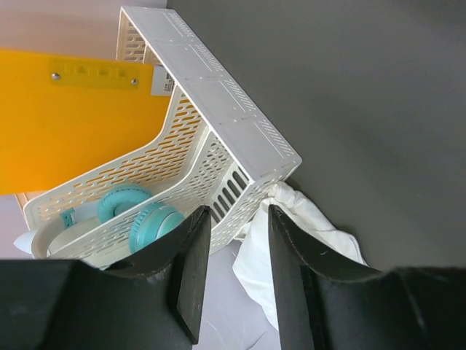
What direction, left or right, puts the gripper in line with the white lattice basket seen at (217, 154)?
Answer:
Left.
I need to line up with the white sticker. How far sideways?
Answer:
Left: 10.3 cm.
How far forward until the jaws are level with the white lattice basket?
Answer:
19.5 cm.
